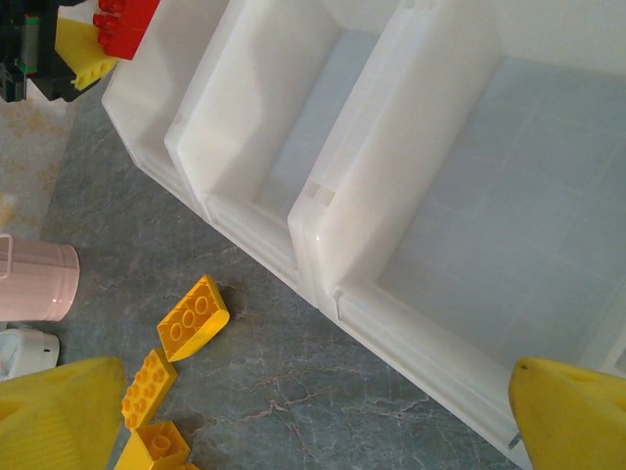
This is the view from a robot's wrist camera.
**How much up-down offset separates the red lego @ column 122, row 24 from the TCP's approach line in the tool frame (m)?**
Should be 0.087 m up.

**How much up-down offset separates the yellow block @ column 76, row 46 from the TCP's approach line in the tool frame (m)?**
Should be 0.073 m up.

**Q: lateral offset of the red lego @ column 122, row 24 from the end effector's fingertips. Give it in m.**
Maybe 0.139 m to the left.

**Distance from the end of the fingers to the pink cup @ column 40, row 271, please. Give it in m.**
It's 0.418 m.

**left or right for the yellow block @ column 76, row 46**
I'd say left.

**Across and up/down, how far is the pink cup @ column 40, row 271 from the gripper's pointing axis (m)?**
You'd move 0.289 m to the left and 0.138 m down.

